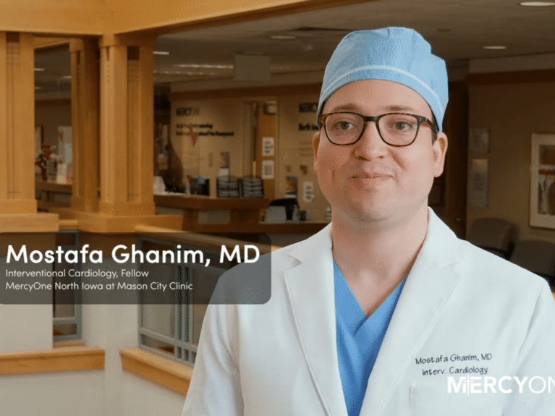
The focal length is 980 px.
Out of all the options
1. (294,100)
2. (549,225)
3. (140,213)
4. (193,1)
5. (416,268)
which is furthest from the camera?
(294,100)

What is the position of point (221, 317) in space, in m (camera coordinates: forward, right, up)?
(1.49, -0.08, -0.17)

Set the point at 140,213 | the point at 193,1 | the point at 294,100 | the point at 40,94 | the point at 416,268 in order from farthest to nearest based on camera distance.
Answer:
1. the point at 40,94
2. the point at 294,100
3. the point at 140,213
4. the point at 193,1
5. the point at 416,268

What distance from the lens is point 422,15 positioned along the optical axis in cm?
632

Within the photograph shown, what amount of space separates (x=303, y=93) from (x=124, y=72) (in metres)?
6.43

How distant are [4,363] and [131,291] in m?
0.97

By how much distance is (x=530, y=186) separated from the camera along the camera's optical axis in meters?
10.1

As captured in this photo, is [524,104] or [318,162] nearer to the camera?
[318,162]

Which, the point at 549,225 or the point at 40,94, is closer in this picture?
the point at 549,225

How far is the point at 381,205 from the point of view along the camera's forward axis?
130cm

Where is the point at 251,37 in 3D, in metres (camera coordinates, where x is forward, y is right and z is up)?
(7.99, -0.21, 1.40)

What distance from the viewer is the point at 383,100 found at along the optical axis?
4.40ft

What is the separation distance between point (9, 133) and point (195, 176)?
366 inches

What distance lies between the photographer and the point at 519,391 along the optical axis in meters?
1.33

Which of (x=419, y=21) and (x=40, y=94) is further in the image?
(x=40, y=94)

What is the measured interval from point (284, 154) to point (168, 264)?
8.13 meters

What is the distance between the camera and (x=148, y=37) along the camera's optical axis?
730cm

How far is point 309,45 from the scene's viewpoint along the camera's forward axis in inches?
345

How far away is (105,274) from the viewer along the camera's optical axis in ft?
22.6

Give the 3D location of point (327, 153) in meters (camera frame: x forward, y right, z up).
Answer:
(1.36, 0.07, 0.08)

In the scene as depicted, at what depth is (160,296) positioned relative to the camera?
256 inches

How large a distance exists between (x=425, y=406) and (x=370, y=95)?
434 millimetres

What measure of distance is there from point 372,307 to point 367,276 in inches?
1.8
